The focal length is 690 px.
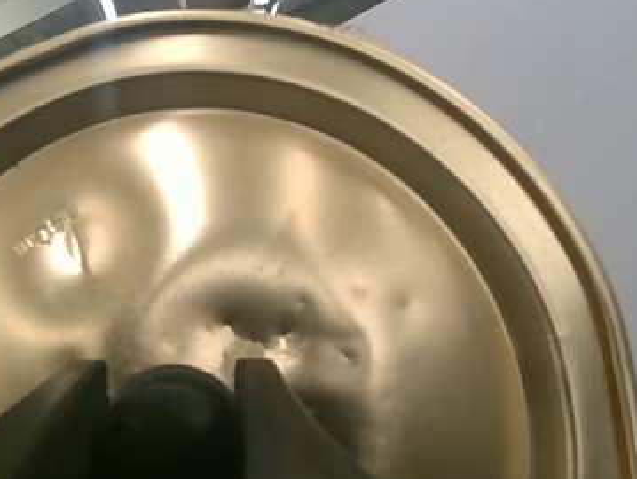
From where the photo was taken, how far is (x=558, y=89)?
0.48m

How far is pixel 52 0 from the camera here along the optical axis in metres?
3.04

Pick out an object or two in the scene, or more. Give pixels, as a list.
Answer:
- gold lid [197, 219]

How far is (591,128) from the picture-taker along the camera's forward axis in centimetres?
48.3

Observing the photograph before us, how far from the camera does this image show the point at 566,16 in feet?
1.60

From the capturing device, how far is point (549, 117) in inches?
18.91

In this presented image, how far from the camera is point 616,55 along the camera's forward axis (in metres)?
0.49

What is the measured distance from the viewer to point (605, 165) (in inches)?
18.96
